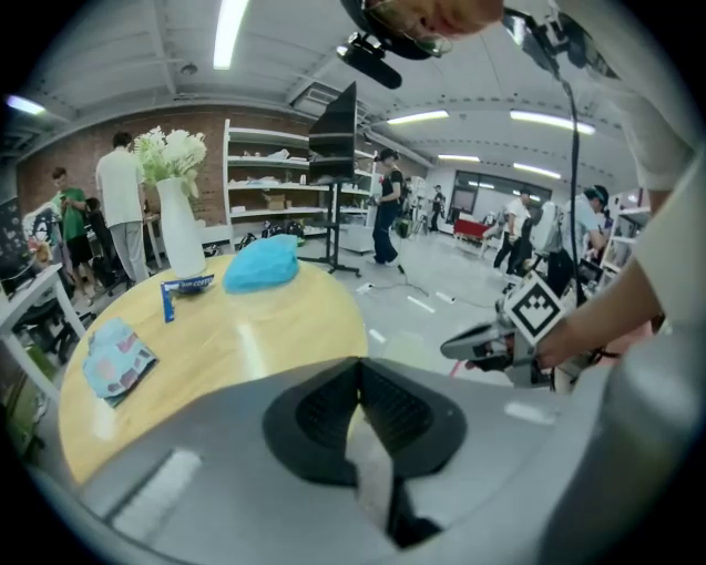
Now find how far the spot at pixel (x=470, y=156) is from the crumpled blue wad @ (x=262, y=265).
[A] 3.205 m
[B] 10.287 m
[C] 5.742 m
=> C
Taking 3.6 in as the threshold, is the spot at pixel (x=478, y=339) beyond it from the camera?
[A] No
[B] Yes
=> B
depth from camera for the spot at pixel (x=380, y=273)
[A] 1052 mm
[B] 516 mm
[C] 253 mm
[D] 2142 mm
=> D
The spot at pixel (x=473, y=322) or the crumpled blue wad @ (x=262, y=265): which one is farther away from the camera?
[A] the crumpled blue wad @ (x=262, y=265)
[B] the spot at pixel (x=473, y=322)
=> B
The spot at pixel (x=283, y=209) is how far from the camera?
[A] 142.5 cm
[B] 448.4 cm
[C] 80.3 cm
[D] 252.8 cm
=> D
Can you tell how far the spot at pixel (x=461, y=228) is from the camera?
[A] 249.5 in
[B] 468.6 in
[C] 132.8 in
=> C
